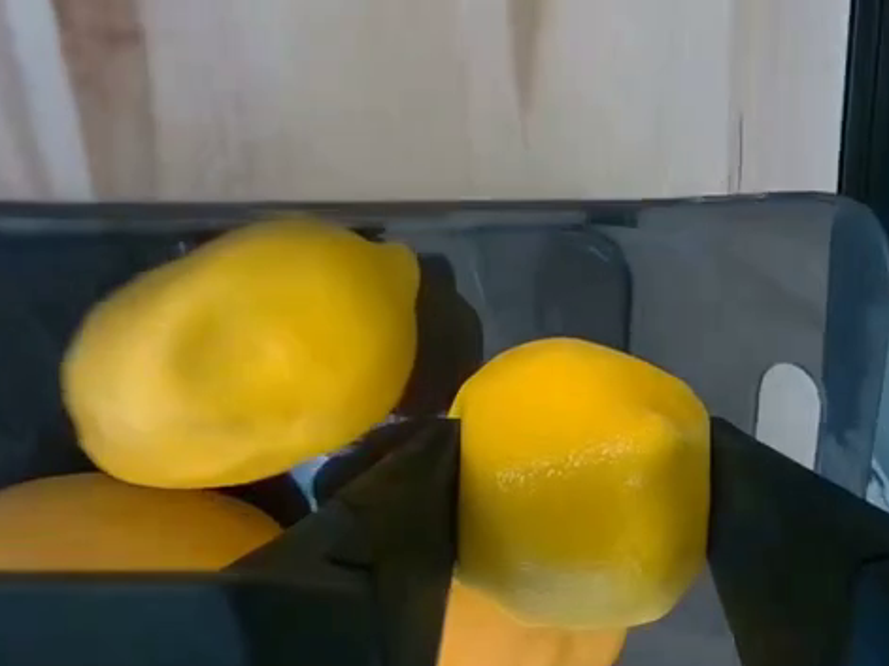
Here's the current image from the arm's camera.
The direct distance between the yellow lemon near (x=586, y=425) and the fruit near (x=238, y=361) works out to 6.2 centimetres.
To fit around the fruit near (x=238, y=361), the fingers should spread 4.3 centimetres.
